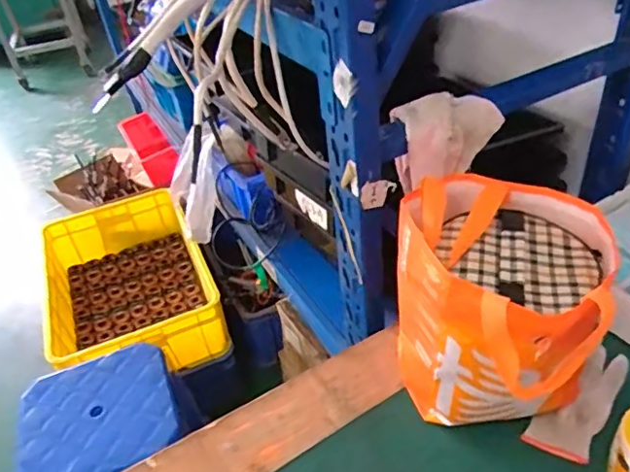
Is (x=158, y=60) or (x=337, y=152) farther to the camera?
(x=158, y=60)

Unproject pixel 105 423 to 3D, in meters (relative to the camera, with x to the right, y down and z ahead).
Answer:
(-0.393, 0.353, 1.028)

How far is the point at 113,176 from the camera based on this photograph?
1997mm

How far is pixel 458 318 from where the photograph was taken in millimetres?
564

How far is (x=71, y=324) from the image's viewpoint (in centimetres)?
152.7

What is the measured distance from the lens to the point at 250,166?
1.292 metres

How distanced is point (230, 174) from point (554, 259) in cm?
88.1

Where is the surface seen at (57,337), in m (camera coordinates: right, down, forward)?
(-0.667, 0.264, 1.423)

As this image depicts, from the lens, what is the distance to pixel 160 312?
5.211 ft

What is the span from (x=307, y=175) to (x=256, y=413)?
50.4 cm

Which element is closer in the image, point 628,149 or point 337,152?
point 337,152

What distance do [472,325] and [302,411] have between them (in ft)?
0.938

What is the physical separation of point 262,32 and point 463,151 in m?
0.321

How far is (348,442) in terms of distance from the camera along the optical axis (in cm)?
67.2

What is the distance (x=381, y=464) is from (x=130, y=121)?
1939 mm

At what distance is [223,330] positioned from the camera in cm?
143.4

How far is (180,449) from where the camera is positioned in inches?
27.25

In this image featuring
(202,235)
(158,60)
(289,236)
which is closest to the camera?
(289,236)

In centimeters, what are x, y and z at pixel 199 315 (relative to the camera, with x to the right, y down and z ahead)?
(-28.8, 19.8, 136.8)

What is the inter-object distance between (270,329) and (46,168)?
1.734 m

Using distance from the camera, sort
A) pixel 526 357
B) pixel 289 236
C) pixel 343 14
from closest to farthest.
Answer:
pixel 526 357 → pixel 343 14 → pixel 289 236

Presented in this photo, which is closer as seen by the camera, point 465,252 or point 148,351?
point 465,252

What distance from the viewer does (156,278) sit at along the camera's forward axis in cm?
169.1
